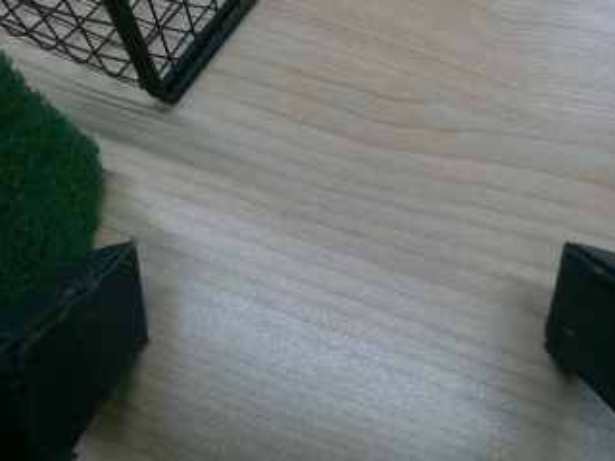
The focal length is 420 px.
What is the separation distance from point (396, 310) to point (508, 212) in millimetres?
41

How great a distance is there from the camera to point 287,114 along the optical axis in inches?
4.98

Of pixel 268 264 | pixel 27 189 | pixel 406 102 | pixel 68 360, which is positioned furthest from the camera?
pixel 406 102

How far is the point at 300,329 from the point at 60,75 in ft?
0.372

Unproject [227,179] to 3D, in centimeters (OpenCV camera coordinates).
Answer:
(-2.2, -1.4, 11.7)

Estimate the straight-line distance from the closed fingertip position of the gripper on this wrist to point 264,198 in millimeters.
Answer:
26

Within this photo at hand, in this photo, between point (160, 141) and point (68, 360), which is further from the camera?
point (160, 141)

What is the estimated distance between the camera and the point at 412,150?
120 mm

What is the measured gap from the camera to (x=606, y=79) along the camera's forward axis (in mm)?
131

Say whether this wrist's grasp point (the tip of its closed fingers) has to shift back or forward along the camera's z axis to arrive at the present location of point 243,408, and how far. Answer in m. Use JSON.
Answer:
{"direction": "back", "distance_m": 0.021}

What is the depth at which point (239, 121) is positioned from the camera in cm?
12.5

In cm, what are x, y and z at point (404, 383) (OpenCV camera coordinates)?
(2.2, 3.4, 9.3)

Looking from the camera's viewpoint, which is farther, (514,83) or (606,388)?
(514,83)

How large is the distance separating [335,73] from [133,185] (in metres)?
0.071

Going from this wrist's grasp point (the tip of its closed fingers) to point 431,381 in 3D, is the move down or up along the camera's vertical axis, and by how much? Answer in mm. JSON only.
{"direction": "down", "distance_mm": 27}

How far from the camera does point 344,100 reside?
0.421ft

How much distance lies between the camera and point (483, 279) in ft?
0.337

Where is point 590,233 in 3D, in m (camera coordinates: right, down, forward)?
(0.074, 0.001, 0.107)

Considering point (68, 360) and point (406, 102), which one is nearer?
point (68, 360)

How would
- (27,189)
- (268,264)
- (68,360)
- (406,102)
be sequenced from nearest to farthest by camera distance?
(68,360)
(27,189)
(268,264)
(406,102)

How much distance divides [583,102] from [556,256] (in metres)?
0.055

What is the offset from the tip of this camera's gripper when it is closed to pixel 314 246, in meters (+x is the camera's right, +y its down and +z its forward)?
(-0.007, -0.002, -0.005)

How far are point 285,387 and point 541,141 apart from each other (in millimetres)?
99

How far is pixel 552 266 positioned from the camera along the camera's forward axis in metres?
0.104

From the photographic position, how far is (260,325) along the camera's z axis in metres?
0.099

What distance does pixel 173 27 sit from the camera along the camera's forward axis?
143 millimetres

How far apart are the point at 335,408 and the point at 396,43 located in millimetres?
115
